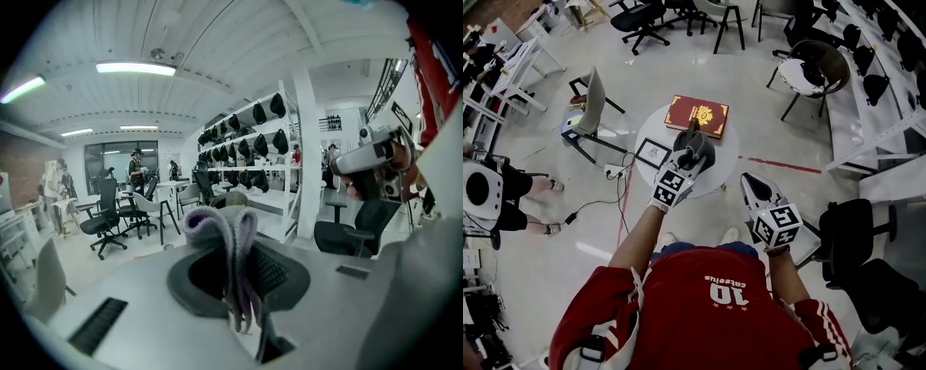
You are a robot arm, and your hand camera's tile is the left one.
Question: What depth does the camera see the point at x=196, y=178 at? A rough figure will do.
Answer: 73in

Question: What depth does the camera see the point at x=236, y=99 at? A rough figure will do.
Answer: 86in

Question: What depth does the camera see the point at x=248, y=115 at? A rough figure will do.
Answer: 63in

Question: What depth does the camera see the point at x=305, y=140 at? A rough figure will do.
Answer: 49in

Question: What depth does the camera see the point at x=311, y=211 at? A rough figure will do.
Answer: 52in

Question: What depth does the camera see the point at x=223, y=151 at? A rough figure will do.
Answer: 68in

